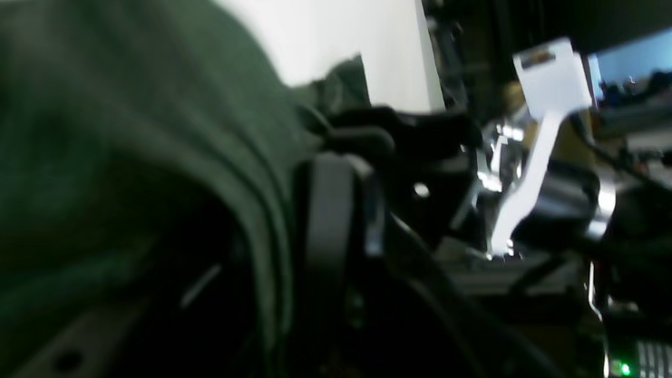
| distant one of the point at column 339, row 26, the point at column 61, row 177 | the point at column 339, row 26 |
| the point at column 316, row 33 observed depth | 37 cm |
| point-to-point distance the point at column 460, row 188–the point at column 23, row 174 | 21 cm |
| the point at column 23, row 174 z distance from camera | 14 cm |
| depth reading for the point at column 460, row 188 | 27 cm |
